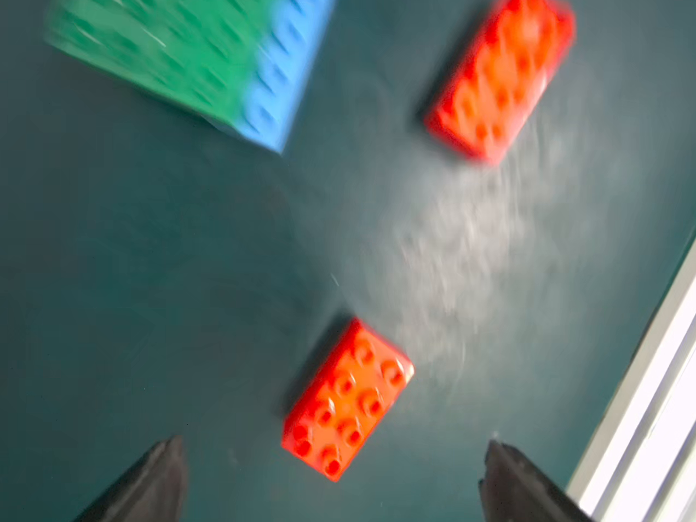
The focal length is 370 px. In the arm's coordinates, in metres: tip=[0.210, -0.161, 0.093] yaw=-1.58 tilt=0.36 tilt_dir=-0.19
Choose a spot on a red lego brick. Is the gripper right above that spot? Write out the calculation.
Red lego brick: at (364, 374)
Going straight down, the gripper lands at: (325, 353)
Error right in the image ≈ 0.017 m
Error up in the image ≈ -0.007 m
Image right, in the arm's axes = (cos(yaw), sin(yaw)) = (cos(-1.58), sin(-1.58)) = (-0.009, -1.000)
Image up, in the arm's axes = (-sin(yaw), cos(yaw)) = (1.000, -0.009)
Move = error right · image right + error up · image up = 0.017 · (-0.009, -1.000) + (-0.007) · (1.000, -0.009) = (-0.007, -0.017) m
Goal = tip + move = (0.210, -0.161) + (-0.007, -0.017) = (0.203, -0.178) m
Length of the move = √((-0.007)² + (-0.017)²) = 0.018 m
Lined up (within 0.02 m)? 0.018 < 0.02, so yes
